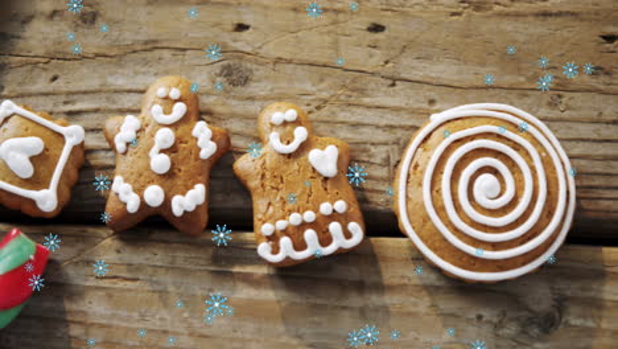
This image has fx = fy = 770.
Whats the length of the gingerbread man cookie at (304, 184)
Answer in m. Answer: approximately 0.064 m
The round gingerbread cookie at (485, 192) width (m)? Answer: approximately 0.073 m
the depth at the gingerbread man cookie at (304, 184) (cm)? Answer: approximately 31.1 cm
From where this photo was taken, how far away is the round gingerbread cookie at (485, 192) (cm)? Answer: approximately 30.4 cm
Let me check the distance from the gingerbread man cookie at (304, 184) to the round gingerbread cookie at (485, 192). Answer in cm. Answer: approximately 7.2 cm
